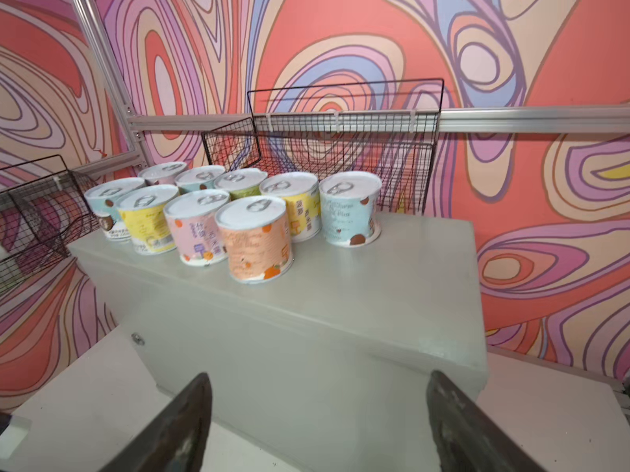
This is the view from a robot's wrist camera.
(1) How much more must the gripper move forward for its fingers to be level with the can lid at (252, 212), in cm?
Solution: 19.8cm
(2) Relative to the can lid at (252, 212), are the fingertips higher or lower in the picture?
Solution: lower
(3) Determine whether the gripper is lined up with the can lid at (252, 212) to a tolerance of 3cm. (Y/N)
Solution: N
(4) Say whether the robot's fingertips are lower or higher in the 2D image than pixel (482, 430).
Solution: higher
